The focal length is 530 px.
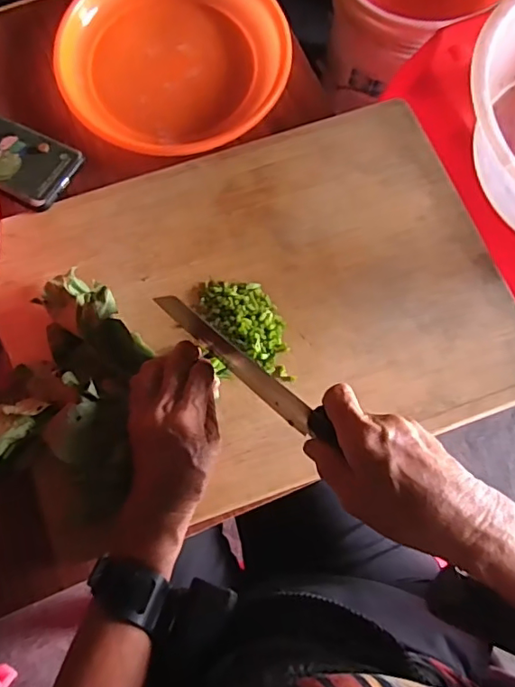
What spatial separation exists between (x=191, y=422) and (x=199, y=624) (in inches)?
5.45

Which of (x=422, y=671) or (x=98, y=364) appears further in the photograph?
(x=98, y=364)

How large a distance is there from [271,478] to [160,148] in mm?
340

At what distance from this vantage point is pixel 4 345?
0.438 metres

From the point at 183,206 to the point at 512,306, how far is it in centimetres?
30.8

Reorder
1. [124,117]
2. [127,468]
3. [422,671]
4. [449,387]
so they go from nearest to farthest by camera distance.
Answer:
1. [422,671]
2. [127,468]
3. [449,387]
4. [124,117]

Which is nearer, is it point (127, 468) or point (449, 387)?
point (127, 468)

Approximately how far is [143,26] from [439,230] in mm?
371

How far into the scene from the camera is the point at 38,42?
0.553m

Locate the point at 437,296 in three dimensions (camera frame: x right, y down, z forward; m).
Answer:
(0.158, -0.040, 0.494)

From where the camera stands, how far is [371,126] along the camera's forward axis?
0.534 metres

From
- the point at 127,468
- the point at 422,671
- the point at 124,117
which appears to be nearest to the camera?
the point at 422,671

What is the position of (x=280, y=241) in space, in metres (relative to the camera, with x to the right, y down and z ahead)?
(0.017, -0.092, 0.493)

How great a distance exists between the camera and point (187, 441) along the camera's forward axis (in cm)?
37.1

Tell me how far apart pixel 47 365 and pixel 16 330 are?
4.1 centimetres

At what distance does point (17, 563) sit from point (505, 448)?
84.3cm

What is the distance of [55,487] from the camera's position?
412 mm

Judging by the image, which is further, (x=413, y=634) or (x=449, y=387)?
(x=449, y=387)

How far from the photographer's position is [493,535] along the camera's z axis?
0.990ft

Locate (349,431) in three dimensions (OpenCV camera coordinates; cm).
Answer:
(5.5, 5.6, 33.7)

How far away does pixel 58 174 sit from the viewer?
1.588 ft

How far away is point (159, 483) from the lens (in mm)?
377

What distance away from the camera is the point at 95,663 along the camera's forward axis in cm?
32.9
